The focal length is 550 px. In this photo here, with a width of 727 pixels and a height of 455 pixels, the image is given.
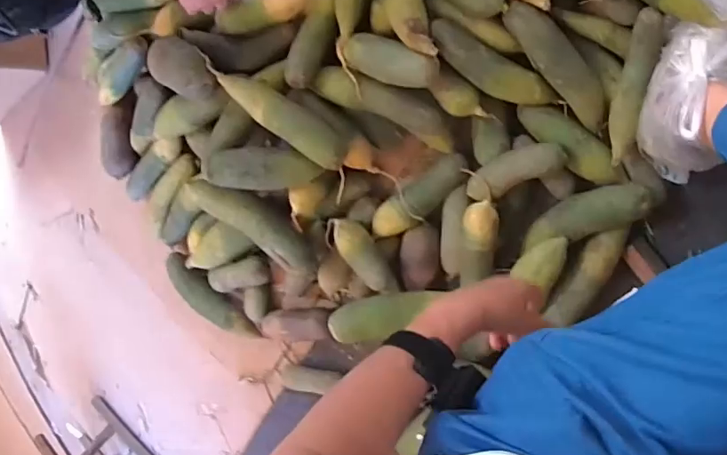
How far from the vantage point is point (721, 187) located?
61.6cm

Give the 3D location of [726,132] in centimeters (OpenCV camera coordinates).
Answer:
(33.4, -8.5, 42.1)

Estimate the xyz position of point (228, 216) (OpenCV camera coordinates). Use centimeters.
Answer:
(-20.2, -1.1, 79.3)

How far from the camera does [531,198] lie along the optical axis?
2.398 ft

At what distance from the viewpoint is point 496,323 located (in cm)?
47.8

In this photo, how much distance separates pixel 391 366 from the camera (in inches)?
16.17

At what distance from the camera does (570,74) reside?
614mm

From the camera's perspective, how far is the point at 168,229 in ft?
3.036

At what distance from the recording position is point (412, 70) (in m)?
0.662

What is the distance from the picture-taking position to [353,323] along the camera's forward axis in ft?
2.493

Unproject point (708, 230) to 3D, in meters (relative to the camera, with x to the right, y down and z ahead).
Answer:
(0.461, 0.013, 0.636)

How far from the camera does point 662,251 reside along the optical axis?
0.678 meters
